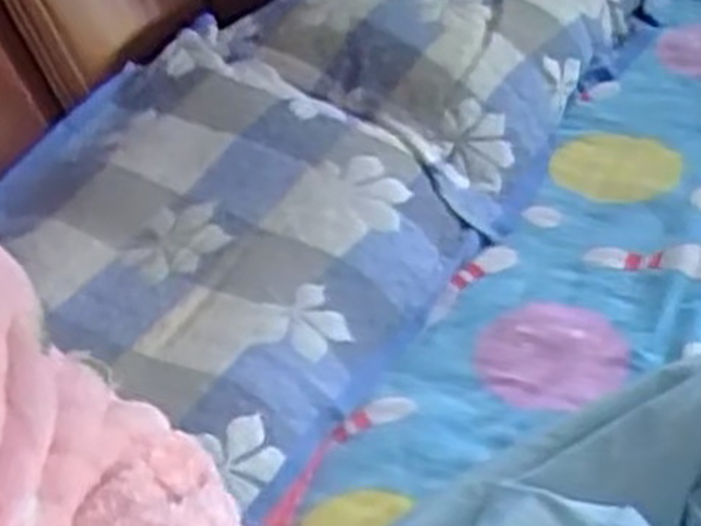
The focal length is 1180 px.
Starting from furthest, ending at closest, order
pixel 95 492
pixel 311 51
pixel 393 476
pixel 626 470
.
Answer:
1. pixel 311 51
2. pixel 393 476
3. pixel 626 470
4. pixel 95 492

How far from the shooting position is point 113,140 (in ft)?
3.977

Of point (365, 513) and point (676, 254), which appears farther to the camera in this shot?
point (676, 254)

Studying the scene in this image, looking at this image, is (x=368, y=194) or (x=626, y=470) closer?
(x=626, y=470)

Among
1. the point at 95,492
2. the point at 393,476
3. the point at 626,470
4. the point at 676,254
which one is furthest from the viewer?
the point at 676,254

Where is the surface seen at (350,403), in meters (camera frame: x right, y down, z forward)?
(0.001, 0.121, 1.042)

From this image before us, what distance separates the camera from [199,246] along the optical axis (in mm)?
1113

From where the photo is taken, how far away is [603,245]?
117.2 cm

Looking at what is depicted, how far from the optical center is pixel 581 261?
3.796 ft

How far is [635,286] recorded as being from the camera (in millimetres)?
1122

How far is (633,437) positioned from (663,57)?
65.5 cm

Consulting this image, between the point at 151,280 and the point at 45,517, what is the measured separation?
2.503 feet

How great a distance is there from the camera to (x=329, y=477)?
1014 mm

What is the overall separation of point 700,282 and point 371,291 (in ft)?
1.029

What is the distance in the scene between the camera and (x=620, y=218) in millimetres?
1197

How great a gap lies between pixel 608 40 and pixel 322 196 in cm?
45.8

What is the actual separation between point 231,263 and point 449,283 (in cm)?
21.5

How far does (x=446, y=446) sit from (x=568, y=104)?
50.9 cm

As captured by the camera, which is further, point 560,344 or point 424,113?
point 424,113

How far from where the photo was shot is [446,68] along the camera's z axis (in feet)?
4.066

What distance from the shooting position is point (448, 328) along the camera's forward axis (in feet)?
3.682

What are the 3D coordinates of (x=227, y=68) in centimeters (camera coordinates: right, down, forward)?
(-13.0, -20.8, 127.2)

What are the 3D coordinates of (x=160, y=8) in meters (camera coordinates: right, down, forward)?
(-0.213, -0.289, 1.352)
